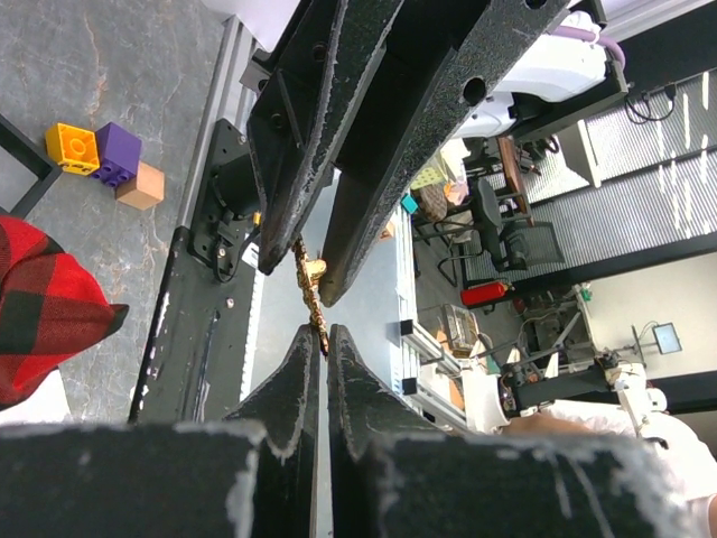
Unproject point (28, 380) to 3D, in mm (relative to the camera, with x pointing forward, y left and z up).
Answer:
(274, 196, -66)

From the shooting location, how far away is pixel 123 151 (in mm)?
406

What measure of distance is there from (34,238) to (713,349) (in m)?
4.75

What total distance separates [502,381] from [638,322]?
11.955 feet

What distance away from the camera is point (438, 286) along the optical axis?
3912 mm

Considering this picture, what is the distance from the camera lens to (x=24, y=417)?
1.005 ft

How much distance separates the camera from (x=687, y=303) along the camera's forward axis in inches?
158.19

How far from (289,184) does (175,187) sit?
1.295 feet

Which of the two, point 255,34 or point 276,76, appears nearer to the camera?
point 276,76

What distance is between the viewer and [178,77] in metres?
0.55

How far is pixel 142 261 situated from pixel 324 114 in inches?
13.74

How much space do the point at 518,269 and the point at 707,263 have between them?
147.7 centimetres

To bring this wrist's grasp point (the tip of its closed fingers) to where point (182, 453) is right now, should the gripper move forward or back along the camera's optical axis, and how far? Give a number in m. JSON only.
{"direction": "back", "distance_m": 0.117}

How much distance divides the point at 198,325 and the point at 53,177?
186mm

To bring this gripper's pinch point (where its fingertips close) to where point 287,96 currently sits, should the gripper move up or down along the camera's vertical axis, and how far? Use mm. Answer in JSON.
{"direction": "up", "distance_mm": 78}

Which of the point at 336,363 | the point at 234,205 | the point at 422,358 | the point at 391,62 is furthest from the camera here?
the point at 422,358

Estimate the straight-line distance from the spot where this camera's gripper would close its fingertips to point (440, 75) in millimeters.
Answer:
87

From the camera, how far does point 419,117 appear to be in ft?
0.50

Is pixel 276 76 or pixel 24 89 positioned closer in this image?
pixel 276 76

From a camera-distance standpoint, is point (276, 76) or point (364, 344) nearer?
point (276, 76)

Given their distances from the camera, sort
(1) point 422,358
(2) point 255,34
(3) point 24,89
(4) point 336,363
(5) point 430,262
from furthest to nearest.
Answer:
(5) point 430,262, (1) point 422,358, (2) point 255,34, (3) point 24,89, (4) point 336,363

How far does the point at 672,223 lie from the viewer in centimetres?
397.8

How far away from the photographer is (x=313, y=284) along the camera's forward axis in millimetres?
148

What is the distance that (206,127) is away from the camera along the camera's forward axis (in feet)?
1.84

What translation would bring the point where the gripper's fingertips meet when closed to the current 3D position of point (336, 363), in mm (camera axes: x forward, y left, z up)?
(-43, -6, -2)

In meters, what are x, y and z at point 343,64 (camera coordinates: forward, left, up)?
(0.141, 0.005, 0.060)

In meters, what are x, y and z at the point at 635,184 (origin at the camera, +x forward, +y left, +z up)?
(4.132, -2.297, 0.703)
